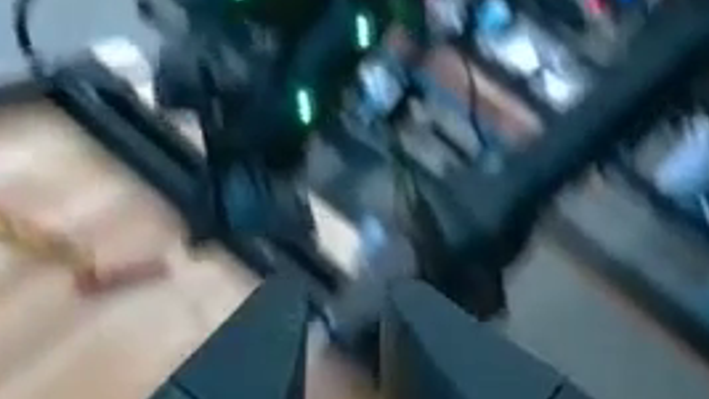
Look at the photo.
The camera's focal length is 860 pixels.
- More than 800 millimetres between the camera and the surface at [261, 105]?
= No
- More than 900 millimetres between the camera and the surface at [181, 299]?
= No
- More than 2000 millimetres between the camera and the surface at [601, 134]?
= No
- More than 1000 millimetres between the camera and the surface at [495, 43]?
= Yes
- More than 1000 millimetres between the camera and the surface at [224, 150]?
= No
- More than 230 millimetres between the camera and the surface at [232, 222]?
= Yes
